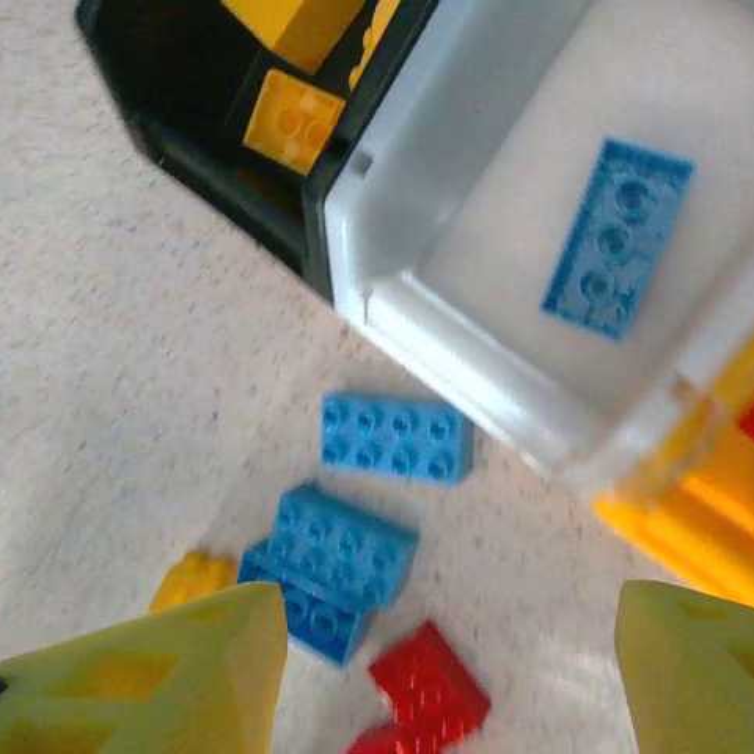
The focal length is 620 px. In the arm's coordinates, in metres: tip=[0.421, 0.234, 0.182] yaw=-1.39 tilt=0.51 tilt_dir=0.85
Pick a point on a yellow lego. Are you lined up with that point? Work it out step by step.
Yellow lego: at (292, 118)
Spot straight below the gripper: (565, 462)
Gap right in the image: about -0.112 m
Gap up in the image: about 0.132 m
Image right, in the arm's axes = (cos(yaw), sin(yaw)) = (cos(-1.39), sin(-1.39)) = (0.180, -0.984)
Image up, in the arm's axes = (-sin(yaw), cos(yaw)) = (0.984, 0.180)
Move = gap right * image right + gap up * image up = -0.112 * (0.180, -0.984) + 0.132 * (0.984, 0.180) = (0.110, 0.134) m
Target = tip + move = (0.421, 0.234) + (0.110, 0.134) = (0.531, 0.368) m
Distance to move = sqrt(0.110^2 + 0.134^2) = 0.173 m
Lined up (within 0.02 m)? 0.173 >= 0.02, so no
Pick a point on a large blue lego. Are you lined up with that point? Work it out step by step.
Large blue lego: at (632, 200)
Spot straight below the gripper: (565, 462)
Gap right in the image: about 0.020 m
Gap up in the image: about 0.088 m
Image right, in the arm's axes = (cos(yaw), sin(yaw)) = (cos(-1.39), sin(-1.39)) = (0.180, -0.984)
Image up, in the arm's axes = (-sin(yaw), cos(yaw)) = (0.984, 0.180)
Move = gap right * image right + gap up * image up = 0.020 * (0.180, -0.984) + 0.088 * (0.984, 0.180) = (0.090, -0.004) m
Target = tip + move = (0.421, 0.234) + (0.090, -0.004) = (0.511, 0.230) m
Distance to move = sqrt(0.090^2 + (-0.004)^2) = 0.090 m
Lined up (within 0.02 m)? 0.090 >= 0.02, so no
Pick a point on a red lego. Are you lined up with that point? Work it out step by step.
Red lego: at (440, 706)
Spot straight below the gripper: (565, 462)
Gap right in the image: about -0.057 m
Gap up in the image: about -0.115 m
Image right, in the arm's axes = (cos(yaw), sin(yaw)) = (cos(-1.39), sin(-1.39)) = (0.180, -0.984)
Image up, in the arm's axes = (-sin(yaw), cos(yaw)) = (0.984, 0.180)
Move = gap right * image right + gap up * image up = -0.057 * (0.180, -0.984) + (-0.115) * (0.984, 0.180) = (-0.123, 0.035) m
Target = tip + move = (0.421, 0.234) + (-0.123, 0.035) = (0.298, 0.269) m
Distance to move = sqrt((-0.123)^2 + 0.035^2) = 0.128 m
Lined up (within 0.02 m)? 0.128 >= 0.02, so no
